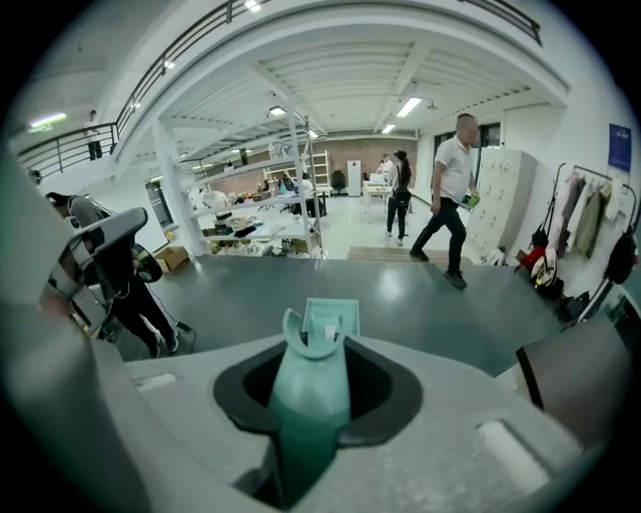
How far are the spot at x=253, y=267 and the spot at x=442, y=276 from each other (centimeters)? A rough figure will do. About 221 cm
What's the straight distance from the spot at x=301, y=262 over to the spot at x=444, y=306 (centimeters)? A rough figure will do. About 155 cm
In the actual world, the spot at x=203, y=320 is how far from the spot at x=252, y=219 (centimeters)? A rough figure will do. About 168 cm
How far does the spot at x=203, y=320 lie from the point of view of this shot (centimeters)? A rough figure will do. About 115 cm
